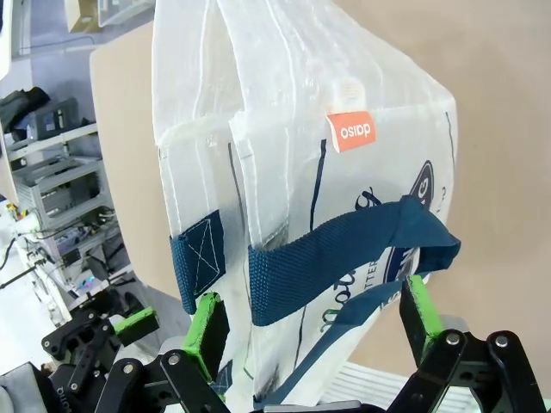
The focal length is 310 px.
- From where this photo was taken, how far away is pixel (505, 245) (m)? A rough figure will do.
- Around 0.31 metres.
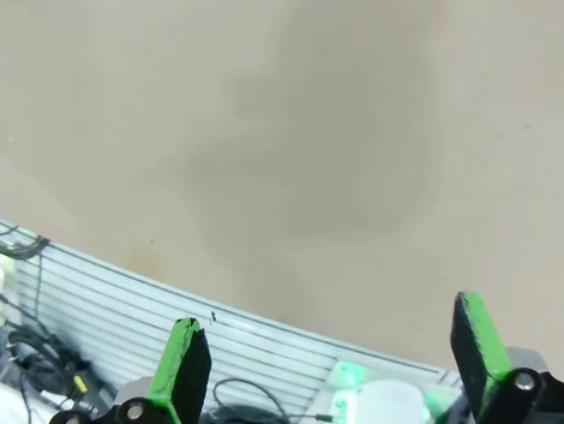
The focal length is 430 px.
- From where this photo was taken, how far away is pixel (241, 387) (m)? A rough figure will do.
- Around 0.74 metres.
